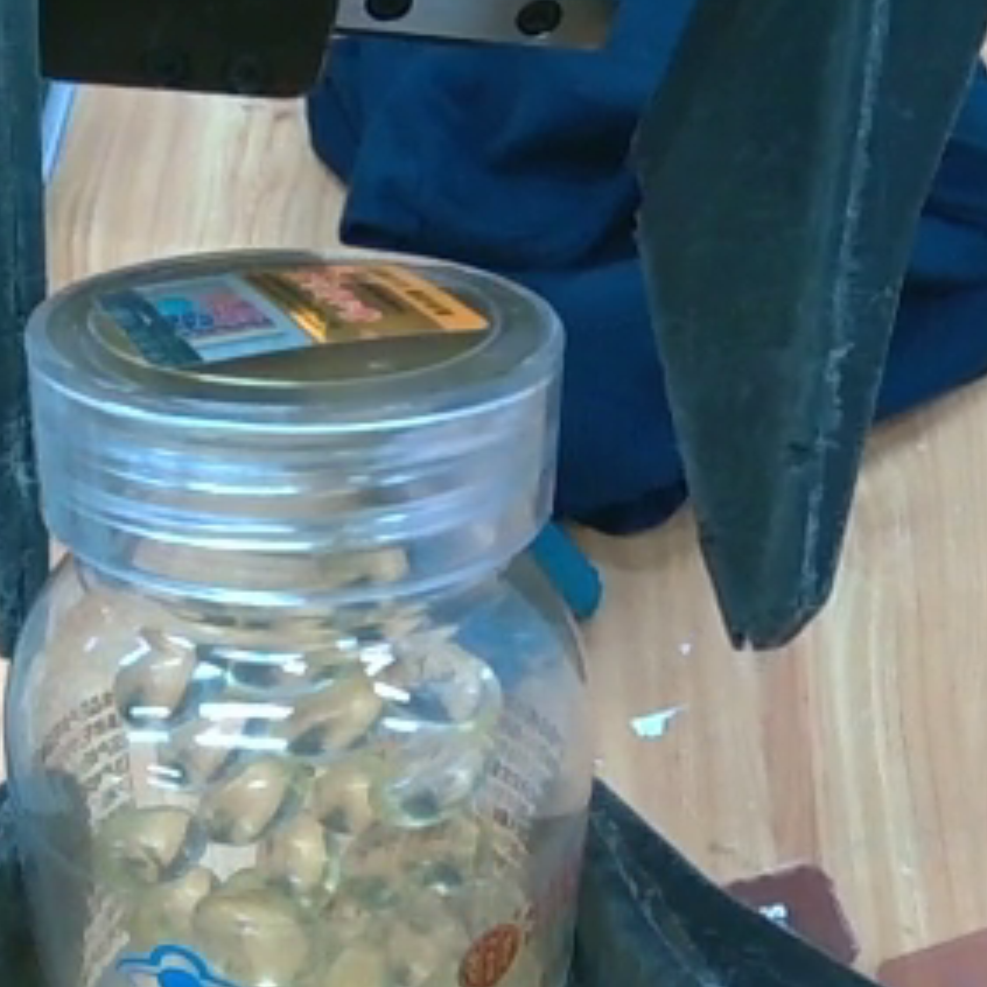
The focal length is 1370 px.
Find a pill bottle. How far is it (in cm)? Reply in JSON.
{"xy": [299, 733], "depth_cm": 9.7}
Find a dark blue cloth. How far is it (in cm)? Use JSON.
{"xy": [477, 155], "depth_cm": 45.5}
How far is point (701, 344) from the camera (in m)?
0.15
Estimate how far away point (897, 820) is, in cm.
38.6
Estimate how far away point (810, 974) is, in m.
0.09
